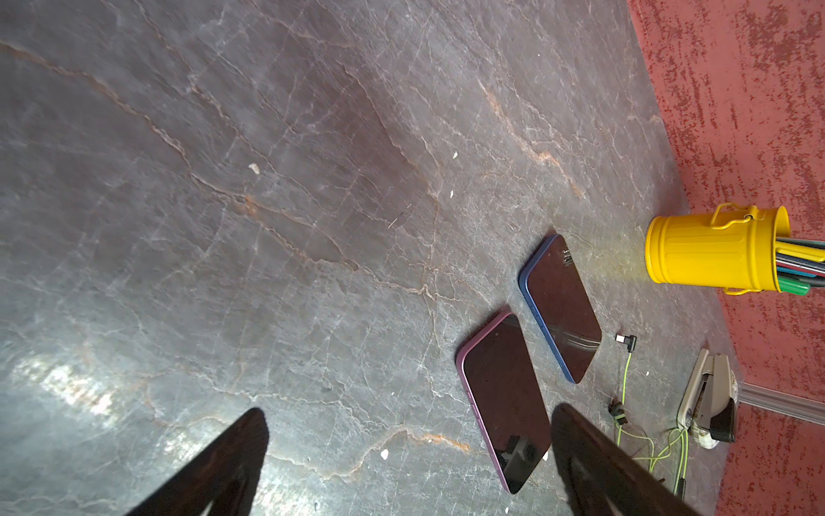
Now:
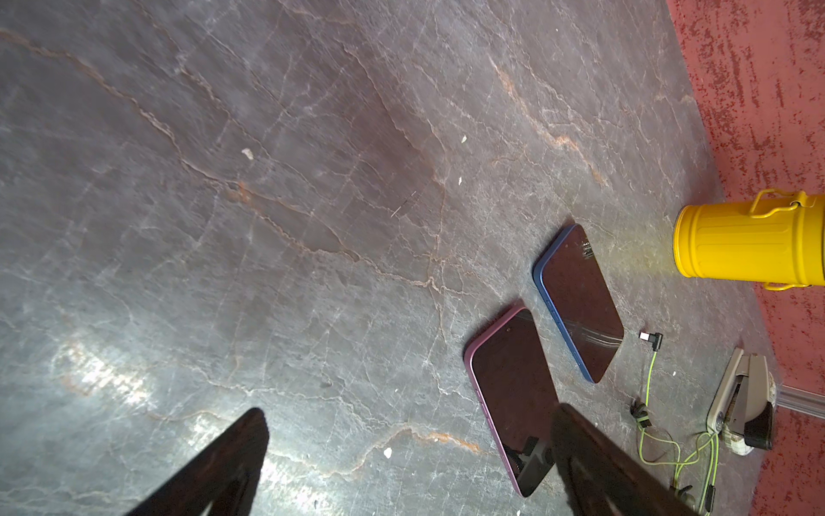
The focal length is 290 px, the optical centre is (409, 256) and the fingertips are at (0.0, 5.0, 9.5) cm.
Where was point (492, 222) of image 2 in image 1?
[481, 233]
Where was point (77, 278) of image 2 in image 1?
[88, 288]
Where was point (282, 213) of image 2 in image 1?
[287, 224]
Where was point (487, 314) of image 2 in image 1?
[477, 319]
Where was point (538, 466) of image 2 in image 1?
[521, 463]
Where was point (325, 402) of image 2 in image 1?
[325, 406]
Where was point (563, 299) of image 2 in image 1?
[546, 304]
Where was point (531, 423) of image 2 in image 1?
[517, 423]
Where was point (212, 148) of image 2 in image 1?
[221, 163]
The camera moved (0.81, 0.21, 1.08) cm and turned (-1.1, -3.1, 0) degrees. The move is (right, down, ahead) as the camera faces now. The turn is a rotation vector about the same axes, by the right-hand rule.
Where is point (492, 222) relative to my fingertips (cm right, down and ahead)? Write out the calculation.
Match in image 1: (481, 233)
Lens distortion: small
Without the rotation = (481, 233) rotated by (1.1, 3.1, 0) degrees = (498, 227)
Parallax in x = 498 - 492 = 6 px, too small to triangulate
Depth: about 23.0 cm
Right of the camera: about 6.6 cm
Down from the camera: about -2.5 cm
From the fingertips = (right, down, depth) - fingertips = (6.6, -2.5, 23.0) - (0.0, 5.0, 9.5) = (6.6, -7.5, 13.5) cm
Would closing now pinch that exact spot? no
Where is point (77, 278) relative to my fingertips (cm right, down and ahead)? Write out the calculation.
Match in image 1: (88, 288)
Lens distortion: small
Without the rotation = (88, 288) rotated by (1.1, 3.1, 0) degrees = (122, 281)
Parallax in x = 122 - 77 = 45 px
Pixels from centre = 122 - 409 = -287 px
Depth = (focal length * move right - pixels from centre * move ahead) / parallax = (290 * 0.81 - (-287) * 1.08) / 45 = (234.9 - (-309.96)) / 45 = 544.86 / 45 = 12.1 cm
Right of the camera = (x - centre x) * depth / focal length = (77 - 409) * 12.1 / 290 = -13.9 cm
Down from the camera = (y - centre y) * depth / focal length = (278 - 256) * 12.1 / 290 = 0.9 cm
From the fingertips = (right, down, depth) - fingertips = (-13.9, 0.9, 12.1) - (0.0, 5.0, 9.5) = (-13.9, -4.1, 2.6) cm
Would closing now pinch that exact spot? no
